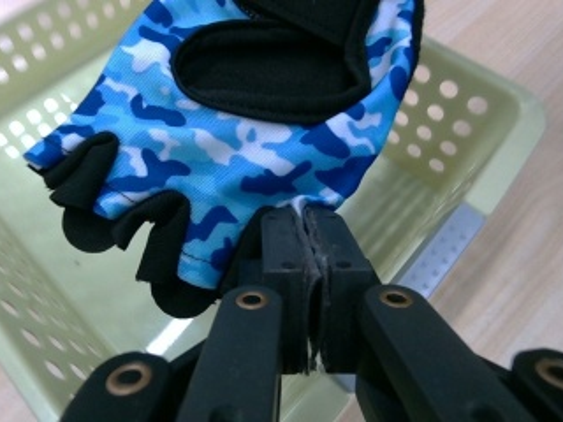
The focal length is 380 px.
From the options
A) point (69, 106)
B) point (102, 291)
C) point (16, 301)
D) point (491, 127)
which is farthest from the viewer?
point (69, 106)

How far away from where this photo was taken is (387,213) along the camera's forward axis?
0.750ft

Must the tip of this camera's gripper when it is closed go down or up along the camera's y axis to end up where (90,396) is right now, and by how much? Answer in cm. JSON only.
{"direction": "down", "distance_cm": 1.7}

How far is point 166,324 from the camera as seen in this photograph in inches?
7.86

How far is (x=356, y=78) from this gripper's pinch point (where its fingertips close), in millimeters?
51

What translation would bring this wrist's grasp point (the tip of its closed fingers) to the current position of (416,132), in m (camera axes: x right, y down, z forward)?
(0.070, -0.052, 0.105)

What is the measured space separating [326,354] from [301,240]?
2.6 centimetres

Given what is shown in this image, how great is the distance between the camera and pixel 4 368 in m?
0.113

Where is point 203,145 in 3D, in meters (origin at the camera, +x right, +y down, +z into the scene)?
(-0.022, -0.018, 0.106)

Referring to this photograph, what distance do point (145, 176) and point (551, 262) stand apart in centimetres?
22.4

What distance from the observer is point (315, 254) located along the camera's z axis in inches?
3.22

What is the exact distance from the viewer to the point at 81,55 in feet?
0.913

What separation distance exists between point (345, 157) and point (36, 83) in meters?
0.257

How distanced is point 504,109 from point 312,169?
0.397ft

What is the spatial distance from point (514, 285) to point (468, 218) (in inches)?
4.02

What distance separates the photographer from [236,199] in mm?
98

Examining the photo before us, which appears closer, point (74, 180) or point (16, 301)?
point (74, 180)

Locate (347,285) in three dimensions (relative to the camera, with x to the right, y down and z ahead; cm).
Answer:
(1.2, 1.4, 7.3)

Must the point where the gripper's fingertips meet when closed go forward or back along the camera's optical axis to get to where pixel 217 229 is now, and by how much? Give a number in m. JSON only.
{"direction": "back", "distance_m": 0.018}

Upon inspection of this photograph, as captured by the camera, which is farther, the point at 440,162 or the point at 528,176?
the point at 528,176

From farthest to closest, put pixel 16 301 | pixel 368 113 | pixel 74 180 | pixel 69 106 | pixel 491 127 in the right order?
pixel 69 106, pixel 491 127, pixel 16 301, pixel 368 113, pixel 74 180

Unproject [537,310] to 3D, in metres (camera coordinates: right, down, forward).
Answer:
(0.135, 0.052, 0.204)

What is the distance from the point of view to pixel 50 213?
0.227 metres

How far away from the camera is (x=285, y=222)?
0.308 feet

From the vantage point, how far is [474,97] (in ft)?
0.594

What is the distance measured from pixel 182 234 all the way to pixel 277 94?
0.049 m

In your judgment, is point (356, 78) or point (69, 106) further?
point (69, 106)
